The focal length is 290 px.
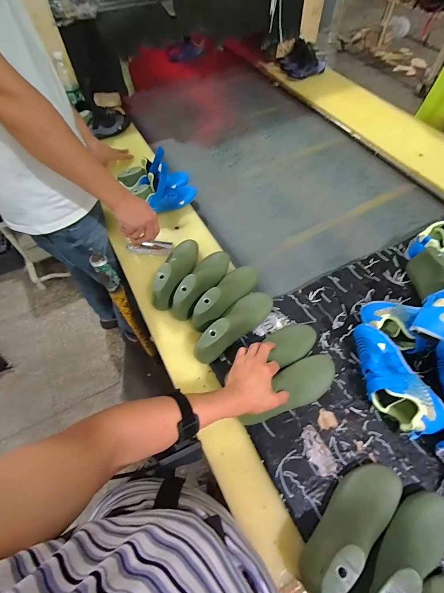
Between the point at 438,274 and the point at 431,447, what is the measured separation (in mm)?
370

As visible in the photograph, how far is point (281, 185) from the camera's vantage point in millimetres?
952

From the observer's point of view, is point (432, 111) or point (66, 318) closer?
point (432, 111)

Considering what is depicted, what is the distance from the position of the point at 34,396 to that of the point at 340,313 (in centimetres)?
135.6

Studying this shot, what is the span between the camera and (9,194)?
0.655 meters

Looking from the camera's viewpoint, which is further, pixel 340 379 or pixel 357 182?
pixel 357 182

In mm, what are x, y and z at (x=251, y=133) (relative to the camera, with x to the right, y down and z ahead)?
(120, -662, 1169)

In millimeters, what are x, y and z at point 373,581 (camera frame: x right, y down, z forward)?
(203, 381, 386)

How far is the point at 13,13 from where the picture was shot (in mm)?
548

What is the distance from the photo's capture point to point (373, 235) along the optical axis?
88.0 centimetres

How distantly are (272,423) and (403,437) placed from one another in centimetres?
24.1

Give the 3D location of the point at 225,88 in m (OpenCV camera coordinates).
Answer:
(0.015, -1.005, 1.389)

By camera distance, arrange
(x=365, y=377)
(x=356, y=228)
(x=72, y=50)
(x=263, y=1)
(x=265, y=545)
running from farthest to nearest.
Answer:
1. (x=263, y=1)
2. (x=72, y=50)
3. (x=356, y=228)
4. (x=365, y=377)
5. (x=265, y=545)

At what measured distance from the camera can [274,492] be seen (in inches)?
19.61

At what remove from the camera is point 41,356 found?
1.275m

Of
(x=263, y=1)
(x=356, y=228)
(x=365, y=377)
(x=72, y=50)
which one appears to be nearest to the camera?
(x=365, y=377)

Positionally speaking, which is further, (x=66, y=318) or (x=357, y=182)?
(x=66, y=318)

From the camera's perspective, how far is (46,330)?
1.368m

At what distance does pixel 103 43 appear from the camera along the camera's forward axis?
1.029 meters

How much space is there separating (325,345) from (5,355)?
1.302 metres

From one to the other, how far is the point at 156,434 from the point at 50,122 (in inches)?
21.96

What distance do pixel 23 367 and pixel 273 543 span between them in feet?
4.080

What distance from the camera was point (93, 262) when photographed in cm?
70.8
